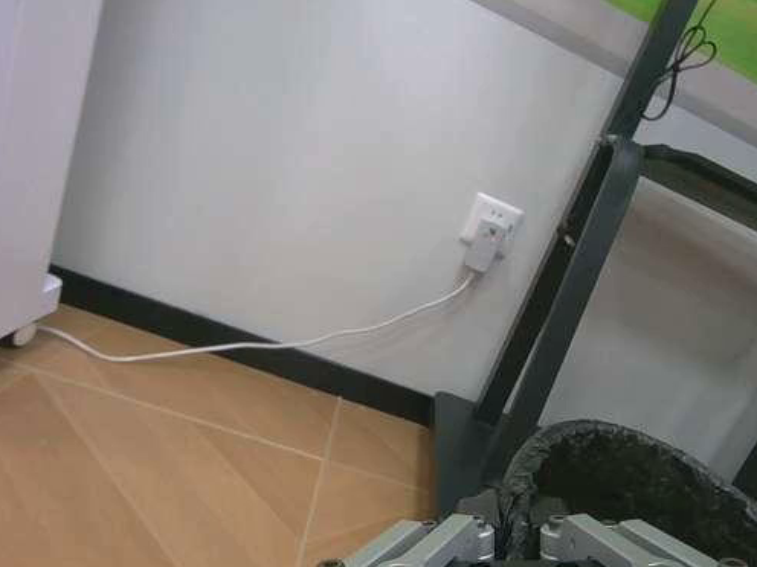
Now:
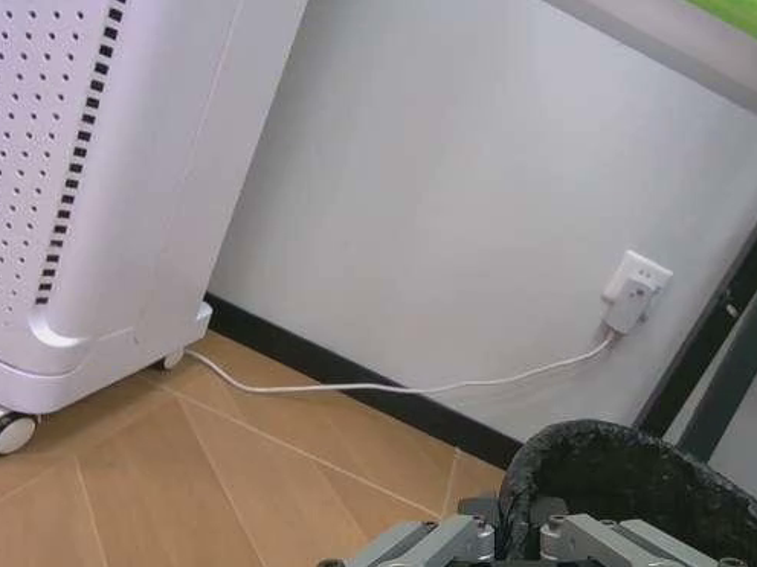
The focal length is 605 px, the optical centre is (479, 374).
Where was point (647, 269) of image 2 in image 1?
[499, 209]
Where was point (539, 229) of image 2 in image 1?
[391, 177]
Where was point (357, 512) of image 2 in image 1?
[239, 464]
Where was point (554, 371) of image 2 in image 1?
[422, 313]
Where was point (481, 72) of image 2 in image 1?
[315, 22]
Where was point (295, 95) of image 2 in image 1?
[120, 51]
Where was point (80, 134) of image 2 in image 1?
out of view
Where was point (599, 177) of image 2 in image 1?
[442, 123]
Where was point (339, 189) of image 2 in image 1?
[184, 149]
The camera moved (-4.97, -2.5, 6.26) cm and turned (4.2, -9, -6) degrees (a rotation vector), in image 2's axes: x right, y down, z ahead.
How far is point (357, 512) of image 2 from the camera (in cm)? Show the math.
Same point in image 1: (239, 464)
Lens distortion: small
Corrected for the turn = (239, 464) rotated by (-4.2, 9, 6) degrees = (331, 484)
Disparity in y = 484 - 512 = -28 px
Pixels from centre = 484 - 374 = 110 px
Depth = (focal length * move down - pixels from centre * move ahead) / disparity = (605 * (-2.5) - 110 * 6.26) / (-28) = (-1512.5 - 688.6) / (-28) = -2201.1 / (-28) = 78.6 cm
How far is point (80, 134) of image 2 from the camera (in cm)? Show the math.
Same point in image 1: out of view, so can't triangulate
Estimated depth ~ 49.0 cm
